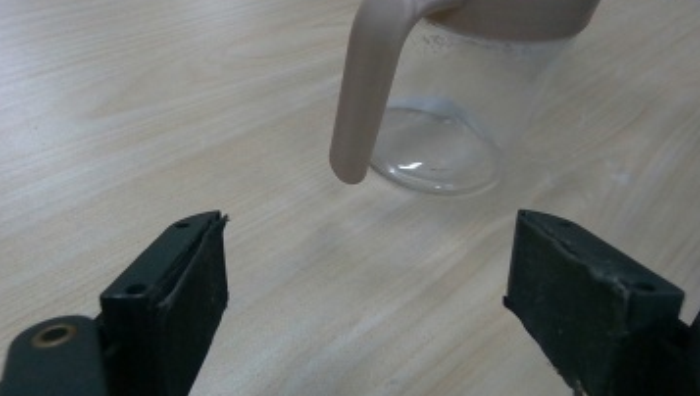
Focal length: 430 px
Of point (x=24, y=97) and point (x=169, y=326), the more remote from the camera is point (x=24, y=97).
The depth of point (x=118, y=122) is 8 inches.
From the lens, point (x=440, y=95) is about 7 inches away.
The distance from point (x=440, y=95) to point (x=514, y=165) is 3 inches.
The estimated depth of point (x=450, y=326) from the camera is 6 inches.
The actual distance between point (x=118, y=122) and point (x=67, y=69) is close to 2 inches.
